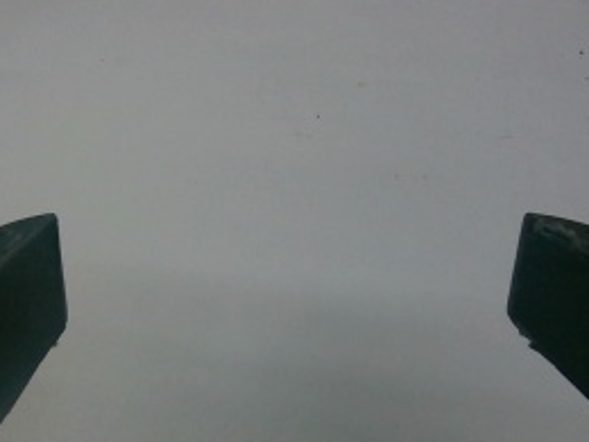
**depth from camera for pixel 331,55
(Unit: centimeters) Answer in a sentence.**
It's 28.6 centimetres away.

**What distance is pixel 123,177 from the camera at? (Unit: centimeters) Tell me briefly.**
Roughly 22.6 centimetres from the viewpoint.

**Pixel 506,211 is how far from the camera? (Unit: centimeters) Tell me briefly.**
Maybe 21.6 centimetres.

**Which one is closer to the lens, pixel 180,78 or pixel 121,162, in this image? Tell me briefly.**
Pixel 121,162, I think.

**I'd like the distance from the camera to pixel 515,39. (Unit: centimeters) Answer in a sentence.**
It's about 29.4 centimetres away.

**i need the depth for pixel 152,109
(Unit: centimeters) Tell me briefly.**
Maybe 25.8 centimetres.

